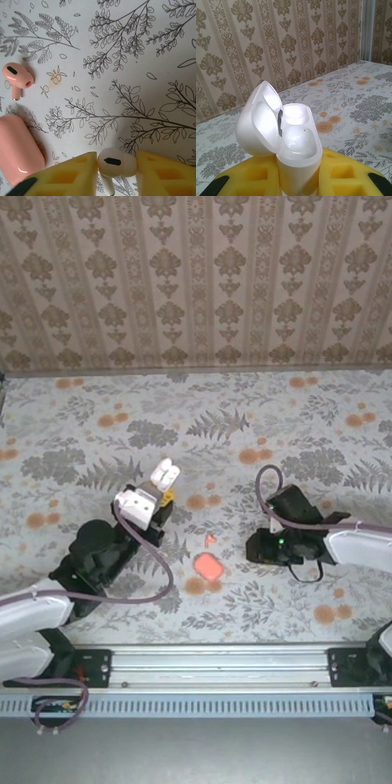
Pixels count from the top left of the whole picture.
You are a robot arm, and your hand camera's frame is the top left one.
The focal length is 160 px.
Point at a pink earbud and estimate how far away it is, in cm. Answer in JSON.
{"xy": [18, 76], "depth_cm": 11.6}
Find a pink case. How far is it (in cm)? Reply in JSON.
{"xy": [13, 150], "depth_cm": 12.2}
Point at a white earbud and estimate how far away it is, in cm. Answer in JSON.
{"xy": [115, 161], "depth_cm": 8.1}
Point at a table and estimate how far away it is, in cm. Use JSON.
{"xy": [175, 53], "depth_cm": 7.4}
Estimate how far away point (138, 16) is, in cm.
7.9
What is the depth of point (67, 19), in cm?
9.9
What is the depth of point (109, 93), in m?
0.094
